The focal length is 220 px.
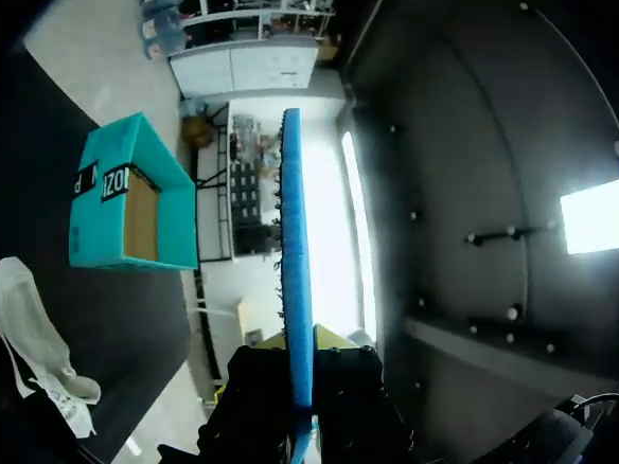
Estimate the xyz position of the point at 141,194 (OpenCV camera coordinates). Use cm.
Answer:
(-51.1, -12.1, 53.6)

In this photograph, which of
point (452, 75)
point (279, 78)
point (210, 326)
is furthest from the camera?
point (210, 326)

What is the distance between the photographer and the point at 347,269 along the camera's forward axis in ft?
10.96

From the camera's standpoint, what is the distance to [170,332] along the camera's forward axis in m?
0.61

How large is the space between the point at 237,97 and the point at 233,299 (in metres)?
2.91

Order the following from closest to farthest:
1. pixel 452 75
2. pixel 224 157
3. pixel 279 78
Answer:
pixel 452 75, pixel 279 78, pixel 224 157

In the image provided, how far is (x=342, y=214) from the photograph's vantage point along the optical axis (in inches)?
136.87

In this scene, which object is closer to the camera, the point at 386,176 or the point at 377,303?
the point at 377,303

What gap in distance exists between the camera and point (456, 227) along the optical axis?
227.5 cm

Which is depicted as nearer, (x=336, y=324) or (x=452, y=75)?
(x=452, y=75)

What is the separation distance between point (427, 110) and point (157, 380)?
350.2 centimetres

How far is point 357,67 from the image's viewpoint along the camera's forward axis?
9.741 ft

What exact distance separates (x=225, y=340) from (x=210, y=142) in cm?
304.4

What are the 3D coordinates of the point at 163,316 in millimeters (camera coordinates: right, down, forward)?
(-491, 278, 597)

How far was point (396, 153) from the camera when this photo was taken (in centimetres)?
331.1

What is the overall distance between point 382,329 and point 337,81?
403.7 centimetres

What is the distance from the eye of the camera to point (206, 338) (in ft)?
9.23

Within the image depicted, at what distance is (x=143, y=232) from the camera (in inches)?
21.36

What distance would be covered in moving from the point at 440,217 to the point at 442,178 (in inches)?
19.98

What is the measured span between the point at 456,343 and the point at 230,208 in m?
3.10

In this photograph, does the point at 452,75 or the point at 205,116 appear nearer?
the point at 452,75

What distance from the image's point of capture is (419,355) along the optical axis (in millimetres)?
2881

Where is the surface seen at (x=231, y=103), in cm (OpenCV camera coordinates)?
(-115.2, -193.5, 280.0)
